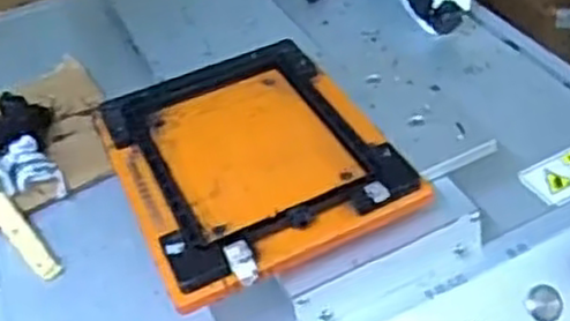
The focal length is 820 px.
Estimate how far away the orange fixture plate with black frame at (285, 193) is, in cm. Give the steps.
Opposite edges: (171, 301), (430, 184)
Physical size ≈ 17.8 cm
Apparent size = √((430 - 171)² + (301 - 184)²) = 284 px
Distance from the camera = focal length · physical size / apparent size = 820 · 17.8 / 284 = 51.4 cm
